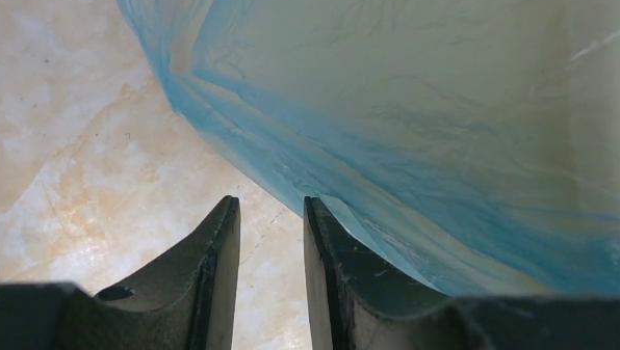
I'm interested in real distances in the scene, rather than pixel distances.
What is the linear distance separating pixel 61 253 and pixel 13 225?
0.097ft

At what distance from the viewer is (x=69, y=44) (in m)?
0.222

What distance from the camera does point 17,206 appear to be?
222 mm

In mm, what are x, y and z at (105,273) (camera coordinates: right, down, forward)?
(-119, 57, 254)

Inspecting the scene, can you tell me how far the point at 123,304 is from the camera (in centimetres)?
6.5

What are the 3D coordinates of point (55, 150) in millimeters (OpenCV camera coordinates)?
(-136, -13, 228)

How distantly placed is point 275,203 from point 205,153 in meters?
0.063

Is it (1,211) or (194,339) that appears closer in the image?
(194,339)

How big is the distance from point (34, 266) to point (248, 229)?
128 millimetres

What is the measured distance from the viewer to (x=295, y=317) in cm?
33.7

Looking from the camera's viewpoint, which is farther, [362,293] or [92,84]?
[92,84]

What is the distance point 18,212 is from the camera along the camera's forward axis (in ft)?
0.732

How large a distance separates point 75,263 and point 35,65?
11.0 centimetres

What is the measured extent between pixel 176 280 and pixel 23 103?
0.191 meters

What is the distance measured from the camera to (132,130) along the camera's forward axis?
0.815 ft

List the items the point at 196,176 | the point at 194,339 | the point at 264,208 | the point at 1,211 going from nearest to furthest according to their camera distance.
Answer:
the point at 194,339 → the point at 1,211 → the point at 196,176 → the point at 264,208

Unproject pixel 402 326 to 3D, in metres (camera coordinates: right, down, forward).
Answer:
(0.008, 0.014, 0.044)

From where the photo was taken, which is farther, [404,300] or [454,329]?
[404,300]

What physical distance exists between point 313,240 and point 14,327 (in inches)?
3.46

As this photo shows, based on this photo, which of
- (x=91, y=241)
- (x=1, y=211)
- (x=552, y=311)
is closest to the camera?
(x=552, y=311)

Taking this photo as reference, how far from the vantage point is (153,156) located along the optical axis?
0.258 metres

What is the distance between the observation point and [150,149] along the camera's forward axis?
10.07 inches

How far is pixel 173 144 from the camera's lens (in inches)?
10.35
